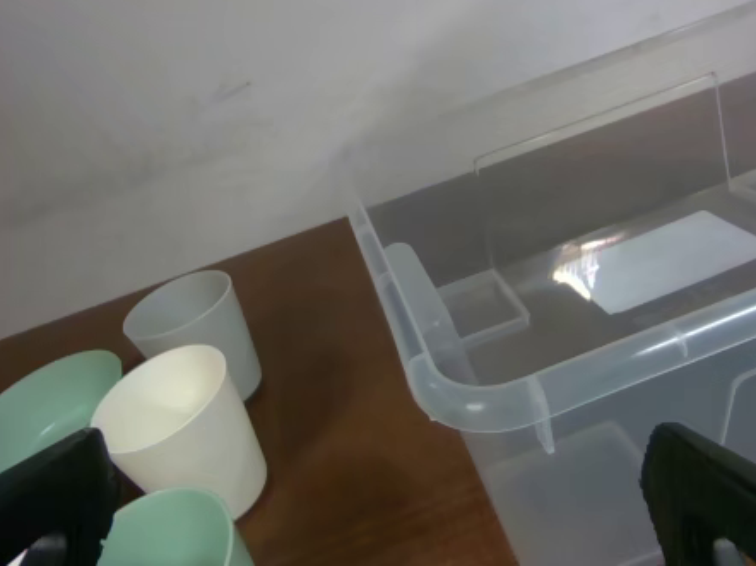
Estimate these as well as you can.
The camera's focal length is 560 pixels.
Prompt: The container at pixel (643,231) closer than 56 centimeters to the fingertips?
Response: Yes.

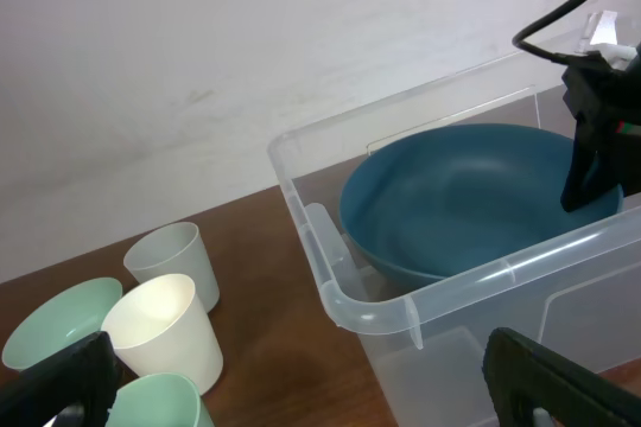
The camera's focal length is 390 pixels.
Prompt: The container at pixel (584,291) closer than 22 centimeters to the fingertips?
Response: Yes.

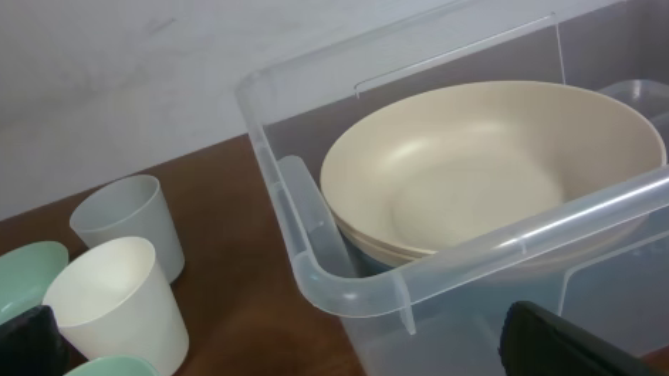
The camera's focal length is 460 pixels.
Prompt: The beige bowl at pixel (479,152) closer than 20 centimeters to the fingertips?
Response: No.

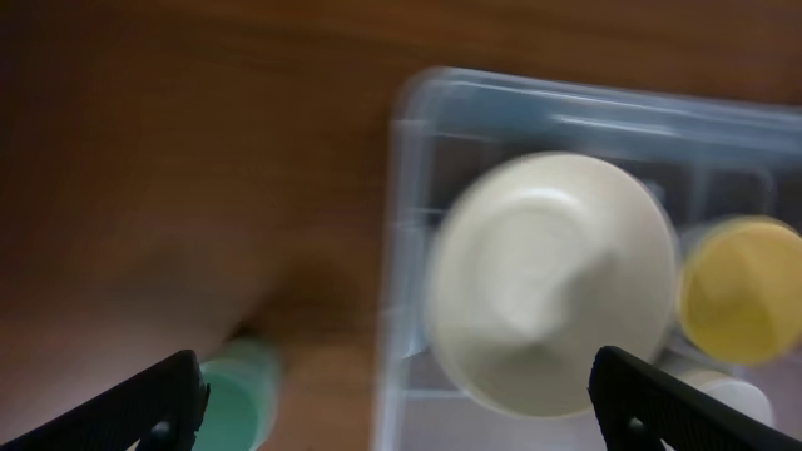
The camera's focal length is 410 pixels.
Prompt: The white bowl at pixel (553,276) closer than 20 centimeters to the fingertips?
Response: No.

